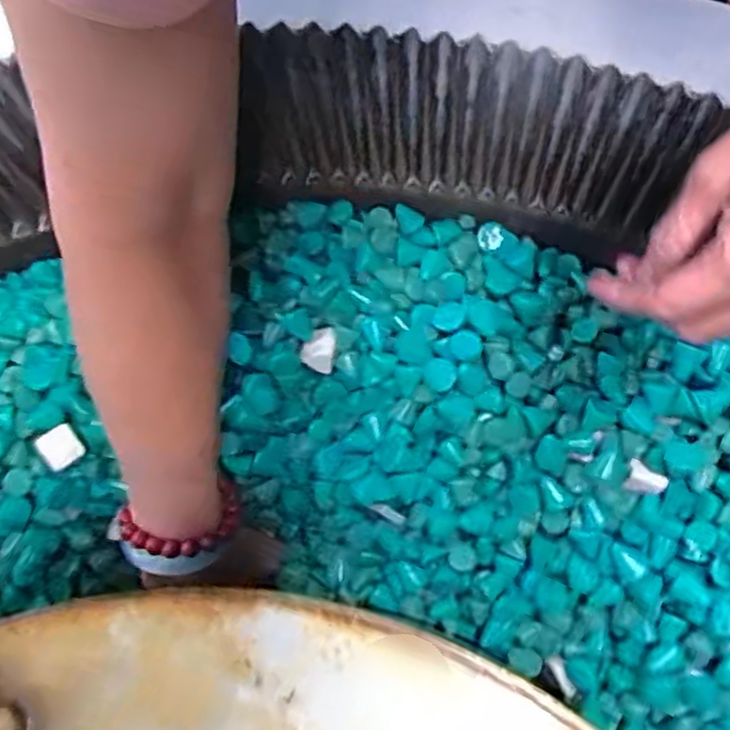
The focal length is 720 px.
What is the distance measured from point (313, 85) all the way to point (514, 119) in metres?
0.110

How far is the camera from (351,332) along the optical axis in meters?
0.444

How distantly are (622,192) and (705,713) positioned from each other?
0.966ft

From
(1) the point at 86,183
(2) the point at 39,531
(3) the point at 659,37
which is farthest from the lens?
(2) the point at 39,531

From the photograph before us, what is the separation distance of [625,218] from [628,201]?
1.6cm

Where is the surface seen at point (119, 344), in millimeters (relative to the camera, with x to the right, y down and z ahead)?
(-102, -8, 302)

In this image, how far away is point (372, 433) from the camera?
0.435 metres

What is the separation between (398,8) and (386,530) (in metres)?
0.289

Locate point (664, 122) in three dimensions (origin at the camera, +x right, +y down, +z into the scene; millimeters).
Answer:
(147, -119, 348)

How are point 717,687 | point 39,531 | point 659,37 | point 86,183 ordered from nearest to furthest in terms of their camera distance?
point 86,183, point 659,37, point 717,687, point 39,531

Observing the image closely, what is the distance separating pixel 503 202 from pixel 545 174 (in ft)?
0.133

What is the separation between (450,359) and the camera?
1.410 ft

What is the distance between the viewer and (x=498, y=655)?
0.436 meters

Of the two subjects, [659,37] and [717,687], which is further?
[717,687]

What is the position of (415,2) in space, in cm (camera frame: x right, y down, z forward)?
(2.4, -17.3, 34.1)

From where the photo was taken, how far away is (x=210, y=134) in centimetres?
25.0

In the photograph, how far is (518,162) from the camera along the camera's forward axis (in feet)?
1.365

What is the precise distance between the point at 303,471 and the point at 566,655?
194mm

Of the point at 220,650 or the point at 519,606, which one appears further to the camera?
the point at 519,606

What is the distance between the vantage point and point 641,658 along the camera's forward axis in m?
0.419

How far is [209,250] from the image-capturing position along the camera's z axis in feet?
0.968

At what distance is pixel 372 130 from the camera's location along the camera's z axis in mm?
417
